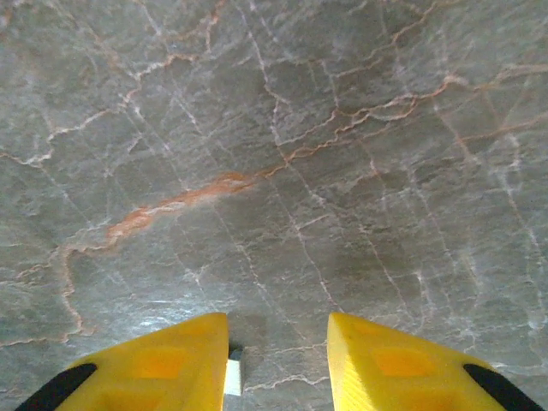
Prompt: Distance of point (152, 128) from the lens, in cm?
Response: 8.3

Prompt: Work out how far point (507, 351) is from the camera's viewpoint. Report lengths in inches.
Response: 4.0

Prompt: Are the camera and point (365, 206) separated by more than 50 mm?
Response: Yes.

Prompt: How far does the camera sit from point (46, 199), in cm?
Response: 10.2

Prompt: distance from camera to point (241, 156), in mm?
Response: 83

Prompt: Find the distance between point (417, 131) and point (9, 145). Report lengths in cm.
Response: 10.8

